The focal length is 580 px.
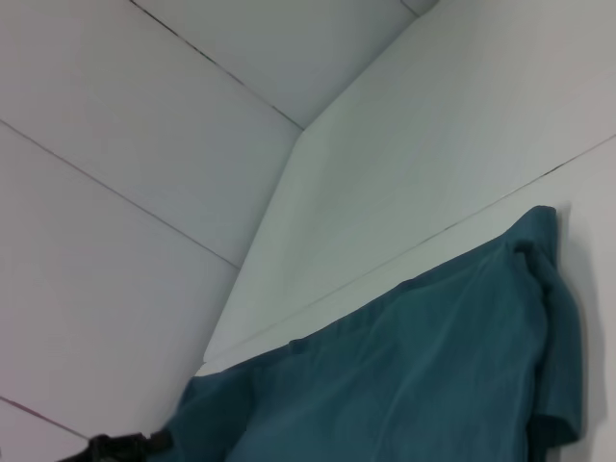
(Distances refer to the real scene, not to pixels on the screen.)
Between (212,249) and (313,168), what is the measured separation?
0.803 ft

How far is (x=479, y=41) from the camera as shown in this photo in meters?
0.719

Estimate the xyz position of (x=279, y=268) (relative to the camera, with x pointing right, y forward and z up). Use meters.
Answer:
(-0.052, 0.895, -0.053)

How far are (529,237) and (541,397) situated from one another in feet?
0.424

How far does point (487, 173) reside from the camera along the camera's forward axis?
0.525 metres

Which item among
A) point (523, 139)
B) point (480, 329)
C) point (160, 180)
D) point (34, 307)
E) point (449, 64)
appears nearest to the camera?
point (480, 329)

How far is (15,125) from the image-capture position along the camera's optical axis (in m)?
0.966

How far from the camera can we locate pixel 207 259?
1086 mm

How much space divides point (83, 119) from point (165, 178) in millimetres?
170

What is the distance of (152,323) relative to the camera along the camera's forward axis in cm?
98.9

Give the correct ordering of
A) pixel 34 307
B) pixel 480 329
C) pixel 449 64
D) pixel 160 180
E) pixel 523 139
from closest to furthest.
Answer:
pixel 480 329 → pixel 523 139 → pixel 449 64 → pixel 34 307 → pixel 160 180

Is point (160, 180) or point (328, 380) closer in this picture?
point (328, 380)

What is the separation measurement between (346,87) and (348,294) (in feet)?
2.082

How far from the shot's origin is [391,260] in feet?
1.939

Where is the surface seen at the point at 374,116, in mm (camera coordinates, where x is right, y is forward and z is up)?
(96, 915, 183)

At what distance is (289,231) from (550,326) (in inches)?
25.03

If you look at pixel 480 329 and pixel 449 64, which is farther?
pixel 449 64

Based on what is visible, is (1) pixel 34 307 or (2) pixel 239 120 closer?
(1) pixel 34 307

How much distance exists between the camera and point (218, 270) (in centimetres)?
109.0

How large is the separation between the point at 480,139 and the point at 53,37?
31.77 inches

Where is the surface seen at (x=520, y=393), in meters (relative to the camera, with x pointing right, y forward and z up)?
(0.123, 0.350, -0.095)

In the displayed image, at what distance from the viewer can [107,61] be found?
107.1 cm

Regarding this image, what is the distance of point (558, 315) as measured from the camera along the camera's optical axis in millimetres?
360
